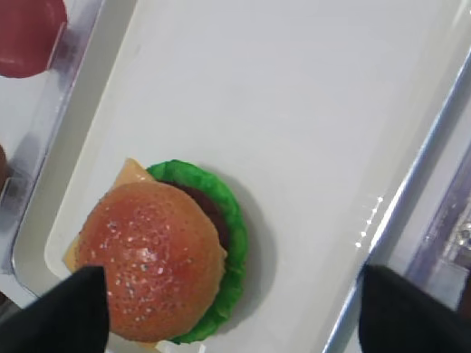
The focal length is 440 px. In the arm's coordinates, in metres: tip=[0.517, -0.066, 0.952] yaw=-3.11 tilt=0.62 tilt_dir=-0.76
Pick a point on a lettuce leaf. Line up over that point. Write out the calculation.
Lettuce leaf: pixel (180, 172)
Where the gripper would land: (349, 256)
Offset right in the image ≈ -0.106 m
Offset up in the image ≈ 0.053 m
Image right, in the arm's axes = (cos(yaw), sin(yaw)) = (cos(-3.11), sin(-3.11)) = (-1.000, -0.032)
Image up, in the arm's axes = (-sin(yaw), cos(yaw)) = (0.032, -1.000)
Move = offset right * image right + offset up * image up = -0.106 * (-1.000, -0.032) + 0.053 * (0.032, -1.000) = (0.108, -0.050) m
Goal = tip + move = (0.517, -0.066) + (0.108, -0.050) = (0.625, -0.116) m
Distance to move = sqrt(0.108^2 + (-0.050)^2) = 0.119 m
Lined up already (within 0.02 m)? 0.119 >= 0.02, so no
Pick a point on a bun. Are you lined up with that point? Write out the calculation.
Bun: pixel (154, 242)
Where the gripper would land: (349, 256)
Offset right in the image ≈ -0.089 m
Offset up in the image ≈ 0.010 m
Image right, in the arm's axes = (cos(yaw), sin(yaw)) = (cos(-3.11), sin(-3.11)) = (-1.000, -0.032)
Image up, in the arm's axes = (-sin(yaw), cos(yaw)) = (0.032, -1.000)
Move = offset right * image right + offset up * image up = -0.089 * (-1.000, -0.032) + 0.010 * (0.032, -1.000) = (0.089, -0.007) m
Goal = tip + move = (0.517, -0.066) + (0.089, -0.007) = (0.606, -0.073) m
Distance to move = sqrt(0.089^2 + (-0.007)^2) = 0.089 m
Lined up (within 0.02 m)? 0.089 >= 0.02, so no
